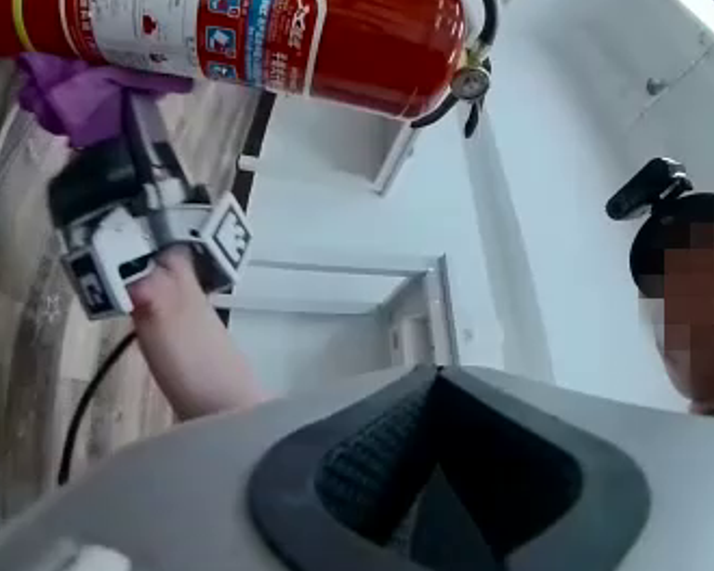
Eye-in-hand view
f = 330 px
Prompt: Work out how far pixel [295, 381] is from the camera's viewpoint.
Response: I'd estimate 126.2 cm.

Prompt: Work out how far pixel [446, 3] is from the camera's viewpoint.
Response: I'd estimate 17.2 cm.

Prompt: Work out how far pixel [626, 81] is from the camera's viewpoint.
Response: I'd estimate 204.2 cm.

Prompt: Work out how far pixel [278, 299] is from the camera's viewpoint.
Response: I'd estimate 132.4 cm.

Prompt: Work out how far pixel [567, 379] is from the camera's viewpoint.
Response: I'd estimate 138.1 cm.

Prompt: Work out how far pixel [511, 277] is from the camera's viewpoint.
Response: I'd estimate 162.3 cm.

